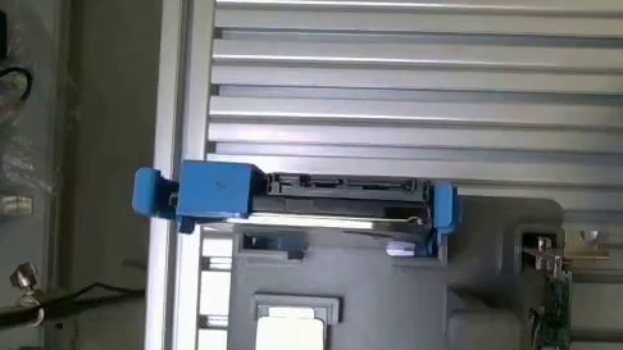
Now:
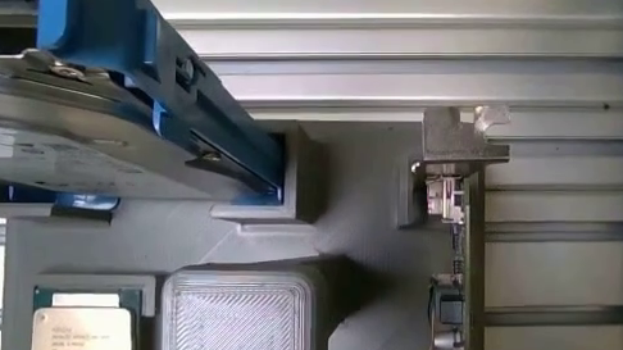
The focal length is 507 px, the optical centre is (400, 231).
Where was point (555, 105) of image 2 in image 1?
[612, 187]
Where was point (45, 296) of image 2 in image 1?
[264, 309]
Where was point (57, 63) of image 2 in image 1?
[419, 223]
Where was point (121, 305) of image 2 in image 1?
[315, 317]
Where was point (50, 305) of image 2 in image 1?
[268, 315]
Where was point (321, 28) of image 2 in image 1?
[449, 128]
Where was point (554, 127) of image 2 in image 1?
[610, 203]
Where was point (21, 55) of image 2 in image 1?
[408, 221]
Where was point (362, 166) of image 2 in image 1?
[476, 226]
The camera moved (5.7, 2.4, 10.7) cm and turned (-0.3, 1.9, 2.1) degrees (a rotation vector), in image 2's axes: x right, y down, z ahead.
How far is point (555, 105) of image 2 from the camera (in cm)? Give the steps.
In image 1: (612, 187)
Lens distortion: small
Corrected for the turn = (612, 187) rotated by (0.3, -1.9, -2.1) degrees = (591, 178)
Disparity in y = 178 − 105 = 73 px
Pixels from centre = 178 − 231 = -53 px
Depth = (focal length × move down − pixels from centre × move ahead) ÷ disparity = (507 × 2.4 − (-53) × 10.7) ÷ 73 = (1216.8 − (-567.1)) ÷ 73 = 1783.9 ÷ 73 = 24.4 cm
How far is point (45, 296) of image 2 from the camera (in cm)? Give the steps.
In image 1: (264, 309)
Lens distortion: small
Corrected for the turn = (264, 309) rotated by (0.3, -1.9, -2.1) degrees = (249, 312)
Disparity in x = 249 − 45 = 204 px
Pixels from centre = 249 − 400 = -151 px
Depth = (focal length × move right − pixels from centre × move ahead) ÷ disparity = (507 × 5.7 − (-151) × 10.7) ÷ 204 = (2889.9 − (-1615.7)) ÷ 204 = 4505.6 ÷ 204 = 22.1 cm
